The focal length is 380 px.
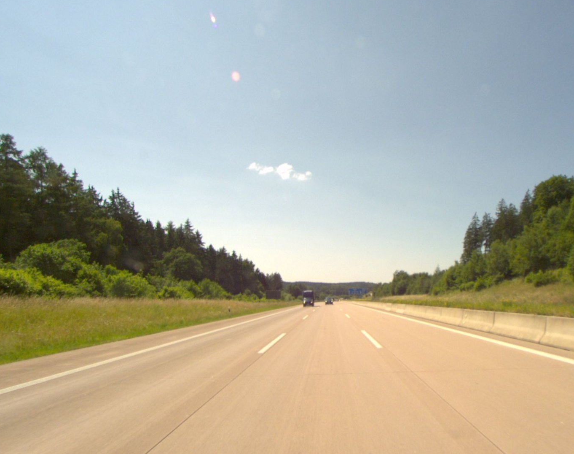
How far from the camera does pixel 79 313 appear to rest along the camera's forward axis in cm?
2177

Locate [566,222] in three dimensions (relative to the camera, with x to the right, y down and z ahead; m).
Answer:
(51.11, -0.91, 66.48)

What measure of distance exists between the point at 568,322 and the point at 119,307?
25482mm

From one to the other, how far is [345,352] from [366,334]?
5.28m

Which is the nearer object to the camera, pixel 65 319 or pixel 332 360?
pixel 332 360

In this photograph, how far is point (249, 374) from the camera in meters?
8.17

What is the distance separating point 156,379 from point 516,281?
253 ft

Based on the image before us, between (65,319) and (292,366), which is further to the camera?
(65,319)

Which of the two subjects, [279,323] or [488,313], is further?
[279,323]

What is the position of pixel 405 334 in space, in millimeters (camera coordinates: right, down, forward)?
(4992, 4467, 15079)

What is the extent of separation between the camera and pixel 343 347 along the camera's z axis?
11.8 meters

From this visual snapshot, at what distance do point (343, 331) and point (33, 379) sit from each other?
39.8 feet

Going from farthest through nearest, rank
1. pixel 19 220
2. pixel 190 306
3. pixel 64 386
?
pixel 19 220, pixel 190 306, pixel 64 386

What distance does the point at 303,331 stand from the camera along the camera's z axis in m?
18.3

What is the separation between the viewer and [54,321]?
19.5 m

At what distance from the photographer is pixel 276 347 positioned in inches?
500

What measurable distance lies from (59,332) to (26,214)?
5382 cm

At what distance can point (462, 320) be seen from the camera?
16734mm

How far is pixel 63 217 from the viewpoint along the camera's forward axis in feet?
241

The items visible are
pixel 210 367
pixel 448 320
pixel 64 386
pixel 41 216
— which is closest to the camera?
pixel 64 386

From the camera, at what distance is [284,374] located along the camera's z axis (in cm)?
800

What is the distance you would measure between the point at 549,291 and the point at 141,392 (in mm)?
61201

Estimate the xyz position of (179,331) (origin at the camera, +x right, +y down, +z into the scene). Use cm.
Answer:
(-583, 586, 2117)
